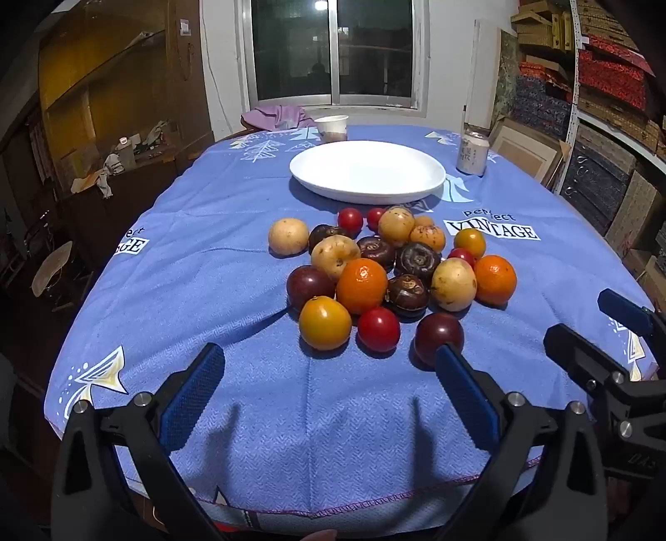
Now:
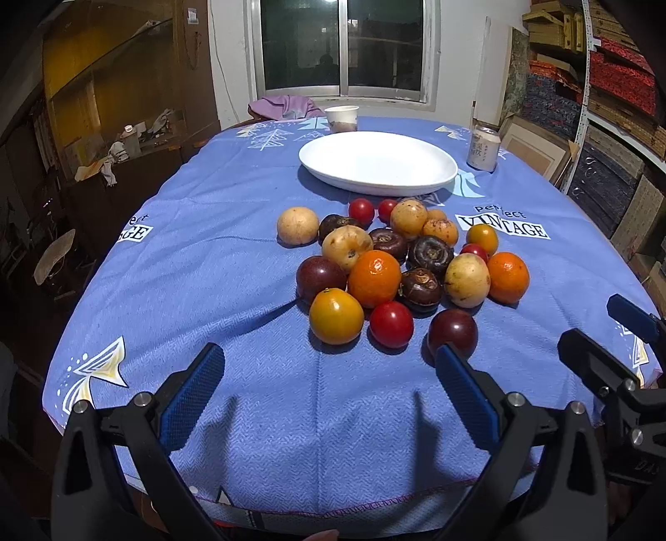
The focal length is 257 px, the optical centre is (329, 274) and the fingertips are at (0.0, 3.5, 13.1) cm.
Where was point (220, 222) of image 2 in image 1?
[214, 233]
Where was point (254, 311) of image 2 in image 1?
[247, 319]
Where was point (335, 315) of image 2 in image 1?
[324, 322]
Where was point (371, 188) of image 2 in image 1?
[361, 197]
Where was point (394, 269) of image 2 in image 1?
[380, 276]
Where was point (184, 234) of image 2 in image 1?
[179, 246]
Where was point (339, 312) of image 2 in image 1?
[328, 319]
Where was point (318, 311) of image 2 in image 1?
[307, 318]
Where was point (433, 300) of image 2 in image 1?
[420, 305]
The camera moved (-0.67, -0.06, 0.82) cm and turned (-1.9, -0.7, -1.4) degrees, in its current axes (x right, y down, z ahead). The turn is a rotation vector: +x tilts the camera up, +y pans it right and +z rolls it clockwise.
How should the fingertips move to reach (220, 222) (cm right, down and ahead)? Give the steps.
Match in image 1: (214, 233)
Lens distortion: small
Corrected for the turn = (214, 233) rotated by (1.9, 0.7, 1.4) degrees = (218, 222)
Parallax in x = 218 - 220 = -2 px, too small to triangulate
Estimated depth ≈ 29.9 cm
Right of the camera ≈ -13.8 cm
Down from the camera ≈ -6.6 cm
Offset = (right, down, depth) - fingertips = (-13.8, -6.6, 29.9) - (0.0, 3.5, 13.1) = (-13.8, -10.1, 16.8) cm
Would the fingertips close on that exact spot? no
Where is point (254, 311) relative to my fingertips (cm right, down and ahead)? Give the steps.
Match in image 1: (247, 319)
Lens distortion: small
Corrected for the turn = (247, 319) rotated by (1.9, 0.7, 1.4) degrees = (250, 308)
Parallax in x = 250 - 254 = -4 px, too small to triangulate
Estimated depth ≈ 19.1 cm
Right of the camera ≈ -5.8 cm
Down from the camera ≈ 2.8 cm
Offset = (right, down, depth) - fingertips = (-5.8, 2.8, 19.1) - (0.0, 3.5, 13.1) = (-5.8, -0.7, 6.0) cm
Would the fingertips close on that exact spot? no
